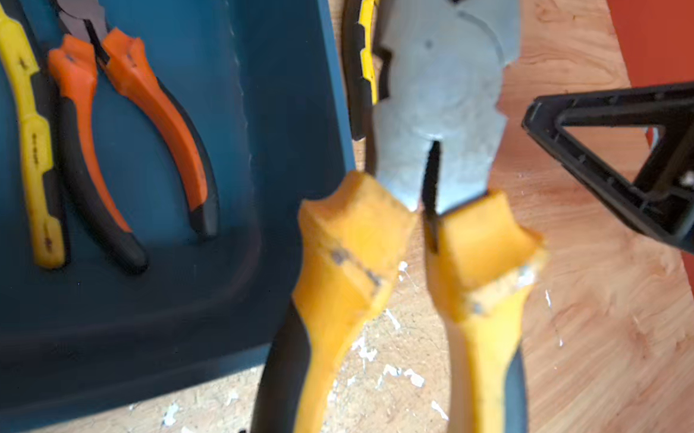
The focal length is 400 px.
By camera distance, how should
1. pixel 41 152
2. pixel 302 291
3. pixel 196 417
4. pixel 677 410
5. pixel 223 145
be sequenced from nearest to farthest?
pixel 302 291 < pixel 41 152 < pixel 196 417 < pixel 223 145 < pixel 677 410

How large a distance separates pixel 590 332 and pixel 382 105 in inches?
15.32

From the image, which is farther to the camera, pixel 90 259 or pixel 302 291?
pixel 90 259

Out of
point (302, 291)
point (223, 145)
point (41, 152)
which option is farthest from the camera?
point (223, 145)

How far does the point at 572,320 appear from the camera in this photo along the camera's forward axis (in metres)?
0.38

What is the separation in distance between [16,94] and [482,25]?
15.6cm

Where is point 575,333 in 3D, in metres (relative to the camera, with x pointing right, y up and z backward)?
(0.185, -0.093, -0.375)

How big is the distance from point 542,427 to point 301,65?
297 mm

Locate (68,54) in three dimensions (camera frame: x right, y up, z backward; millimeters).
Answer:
(-107, 59, -138)

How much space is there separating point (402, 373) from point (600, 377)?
234mm

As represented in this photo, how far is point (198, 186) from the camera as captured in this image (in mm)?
167

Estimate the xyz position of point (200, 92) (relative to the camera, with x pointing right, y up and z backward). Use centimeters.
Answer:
(-7.4, 5.8, -19.2)

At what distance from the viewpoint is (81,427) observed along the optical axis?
0.13 metres

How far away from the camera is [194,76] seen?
191mm

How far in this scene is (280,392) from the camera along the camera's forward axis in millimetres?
74

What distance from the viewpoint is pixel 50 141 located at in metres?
0.13

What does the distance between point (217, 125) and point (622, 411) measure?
16.38 inches

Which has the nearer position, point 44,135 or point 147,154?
point 44,135

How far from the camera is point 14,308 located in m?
0.13

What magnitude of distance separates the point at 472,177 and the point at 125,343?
13.8 centimetres

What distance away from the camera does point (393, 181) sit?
0.08 m

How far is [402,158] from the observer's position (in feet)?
0.26

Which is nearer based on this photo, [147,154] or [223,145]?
[147,154]
